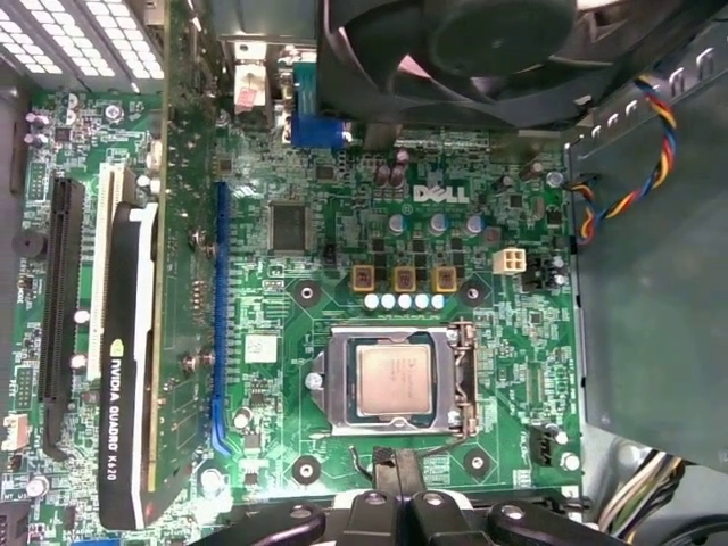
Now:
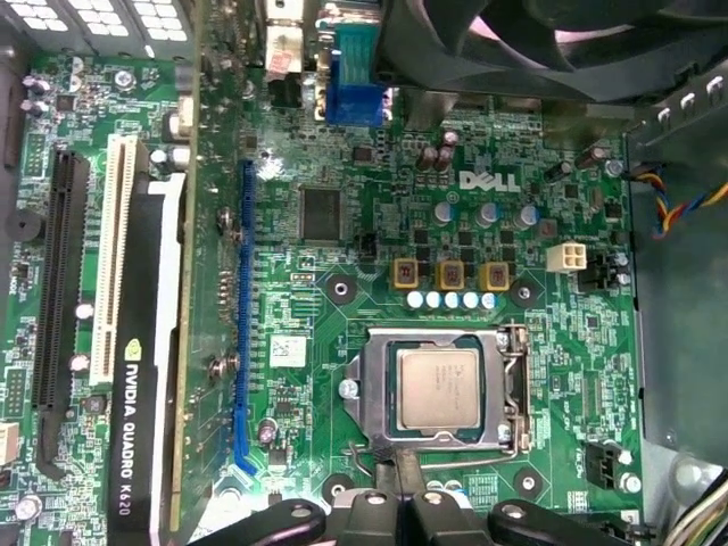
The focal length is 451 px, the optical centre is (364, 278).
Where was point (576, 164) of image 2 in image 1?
[520, 176]
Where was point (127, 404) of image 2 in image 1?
[113, 391]
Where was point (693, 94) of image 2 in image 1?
[616, 114]
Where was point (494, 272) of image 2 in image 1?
[443, 276]
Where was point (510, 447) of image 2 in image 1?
[460, 431]
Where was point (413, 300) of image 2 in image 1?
[370, 302]
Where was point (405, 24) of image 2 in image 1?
[338, 74]
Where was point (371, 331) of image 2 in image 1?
[333, 330]
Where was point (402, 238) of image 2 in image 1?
[361, 247]
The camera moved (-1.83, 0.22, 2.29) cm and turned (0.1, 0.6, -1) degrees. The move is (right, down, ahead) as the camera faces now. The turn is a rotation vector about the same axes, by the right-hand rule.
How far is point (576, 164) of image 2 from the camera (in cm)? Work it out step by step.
Match in image 1: (520, 176)
Lens distortion: small
Without the rotation = (520, 176) rotated by (-0.1, -0.6, 1) degrees = (516, 180)
Disparity in x = 516 - 576 = -60 px
Pixels from centre = 516 - 364 = 152 px
Depth = (focal length * move right - pixels from centre * move ahead) / disparity = (451 * (-1.83) - 152 * 2.29) / (-60) = (-825.33 - 348.08) / (-60) = -1173.41 / (-60) = 19.6 cm
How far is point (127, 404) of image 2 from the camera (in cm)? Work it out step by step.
Match in image 1: (113, 391)
Lens distortion: small
Without the rotation = (113, 391) rotated by (-0.1, -0.6, 1) degrees = (105, 388)
Disparity in x = 105 - 127 = -22 px
Pixels from centre = 105 - 364 = -259 px
Depth = (focal length * move right - pixels from centre * move ahead) / disparity = (451 * (-1.83) - (-259) * 2.29) / (-22) = (-825.33 - (-593.11)) / (-22) = -232.22 / (-22) = 10.6 cm
